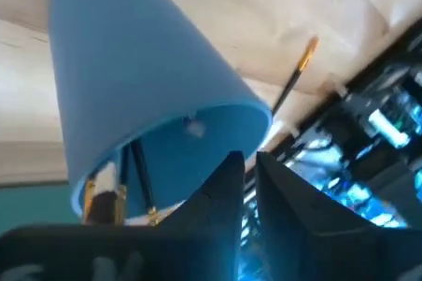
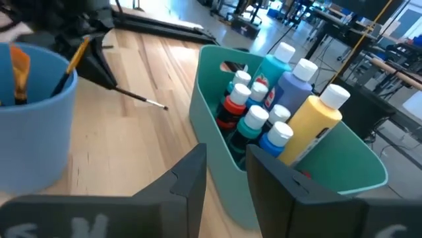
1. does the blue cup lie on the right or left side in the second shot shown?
left
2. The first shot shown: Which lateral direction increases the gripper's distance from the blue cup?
right
